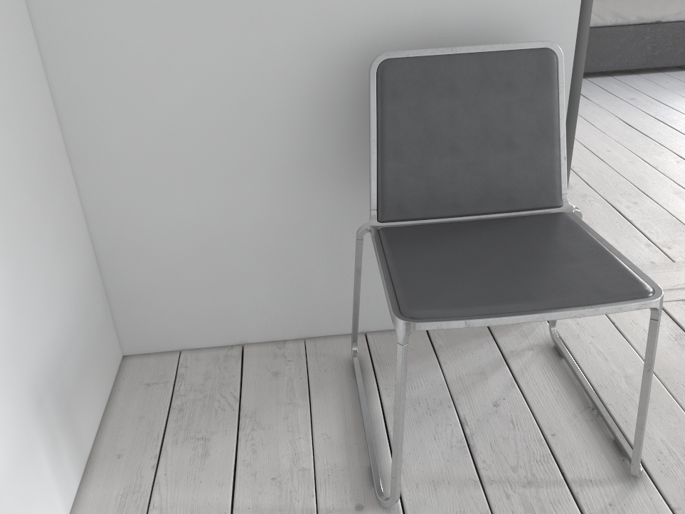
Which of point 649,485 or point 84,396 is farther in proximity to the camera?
point 84,396

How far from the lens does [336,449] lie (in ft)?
4.68

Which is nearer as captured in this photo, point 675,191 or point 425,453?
point 425,453

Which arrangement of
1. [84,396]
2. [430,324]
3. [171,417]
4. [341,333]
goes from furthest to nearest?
[341,333], [171,417], [84,396], [430,324]

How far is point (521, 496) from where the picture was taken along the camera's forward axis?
1.29 metres

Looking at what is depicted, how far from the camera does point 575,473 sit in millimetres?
1332

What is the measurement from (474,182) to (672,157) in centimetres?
187

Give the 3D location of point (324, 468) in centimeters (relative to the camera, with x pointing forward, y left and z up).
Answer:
(138, 4, -46)

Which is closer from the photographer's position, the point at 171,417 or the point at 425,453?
the point at 425,453

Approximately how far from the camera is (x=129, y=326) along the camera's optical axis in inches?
67.7

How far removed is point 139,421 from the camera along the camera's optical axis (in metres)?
1.53

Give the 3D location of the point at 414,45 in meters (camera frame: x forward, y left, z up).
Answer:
(1.42, -0.16, 0.48)

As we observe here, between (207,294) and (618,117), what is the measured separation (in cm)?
261

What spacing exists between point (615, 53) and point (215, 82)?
3.36 m

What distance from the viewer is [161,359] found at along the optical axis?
1741 millimetres

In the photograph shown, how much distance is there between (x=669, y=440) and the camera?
55.0 inches

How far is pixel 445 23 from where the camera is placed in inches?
55.3

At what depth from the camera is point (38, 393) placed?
3.98 ft

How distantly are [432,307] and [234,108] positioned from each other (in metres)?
0.70

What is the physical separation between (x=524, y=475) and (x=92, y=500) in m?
0.91

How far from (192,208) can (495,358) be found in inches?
34.5

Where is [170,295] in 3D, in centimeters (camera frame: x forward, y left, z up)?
(168, 46, -10)

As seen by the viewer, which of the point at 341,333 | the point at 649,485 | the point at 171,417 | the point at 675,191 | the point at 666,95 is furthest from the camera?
the point at 666,95
